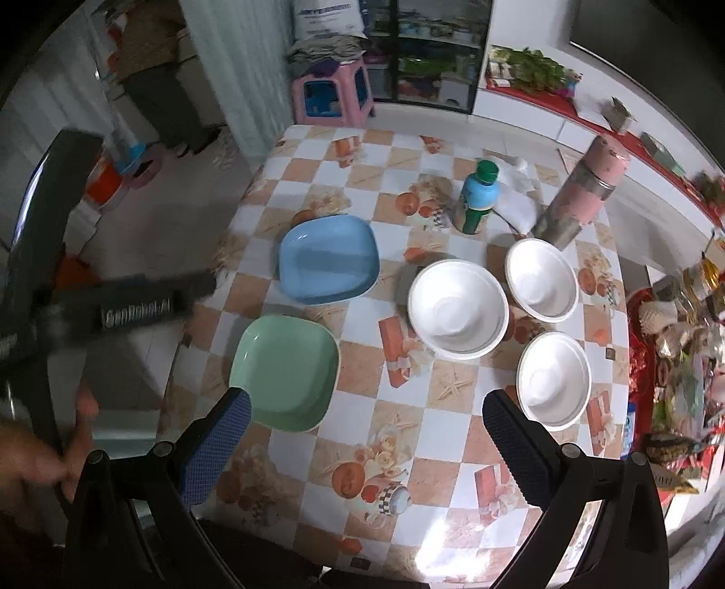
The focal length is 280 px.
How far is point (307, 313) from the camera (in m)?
0.383
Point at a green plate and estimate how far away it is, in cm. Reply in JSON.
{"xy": [285, 364], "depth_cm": 34.9}
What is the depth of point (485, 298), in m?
0.353
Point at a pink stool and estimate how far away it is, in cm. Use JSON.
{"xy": [340, 98], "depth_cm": 102.9}
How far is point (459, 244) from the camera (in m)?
0.409
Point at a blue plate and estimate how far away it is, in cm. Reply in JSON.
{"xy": [328, 256], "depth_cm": 40.9}
